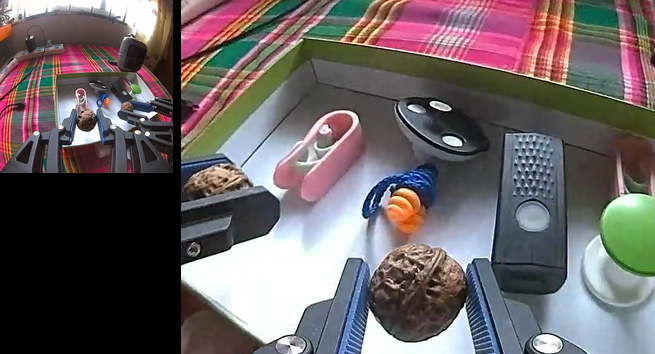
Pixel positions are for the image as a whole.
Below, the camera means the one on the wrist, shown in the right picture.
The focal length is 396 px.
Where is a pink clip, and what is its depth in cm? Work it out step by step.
Position in the image: (320, 155)
Opposite edges: (303, 138), (343, 174)
Apparent size = √((343 - 303)² + (174 - 138)²) = 54 px
True size ≈ 2.6 cm
Distance = focal length · true size / apparent size = 396 · 2.6 / 54 = 19.1 cm
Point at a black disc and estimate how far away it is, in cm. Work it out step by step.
Position in the image: (440, 128)
Opposite edges: (398, 128), (483, 131)
Apparent size = √((483 - 398)² + (131 - 128)²) = 85 px
True size ≈ 4.0 cm
Distance = focal length · true size / apparent size = 396 · 4.0 / 85 = 18.6 cm
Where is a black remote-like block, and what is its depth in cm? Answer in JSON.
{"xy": [530, 212], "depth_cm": 13.9}
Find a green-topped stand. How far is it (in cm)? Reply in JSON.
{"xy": [641, 235], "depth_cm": 11.7}
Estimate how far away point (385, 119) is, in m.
0.210
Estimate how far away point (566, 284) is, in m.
0.141
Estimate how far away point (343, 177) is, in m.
0.189
